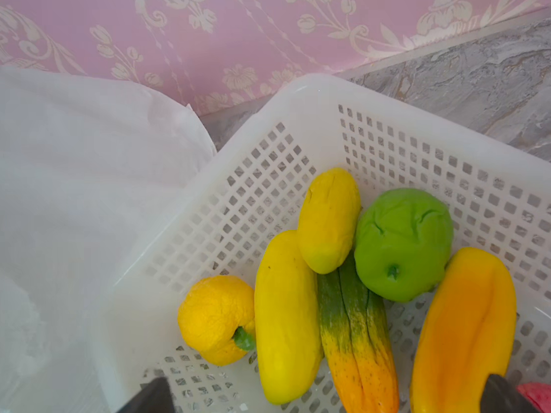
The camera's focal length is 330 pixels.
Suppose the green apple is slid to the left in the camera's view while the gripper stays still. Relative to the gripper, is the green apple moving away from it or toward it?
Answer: toward it
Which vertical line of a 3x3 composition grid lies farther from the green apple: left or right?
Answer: left
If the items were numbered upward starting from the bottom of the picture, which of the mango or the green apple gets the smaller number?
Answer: the mango
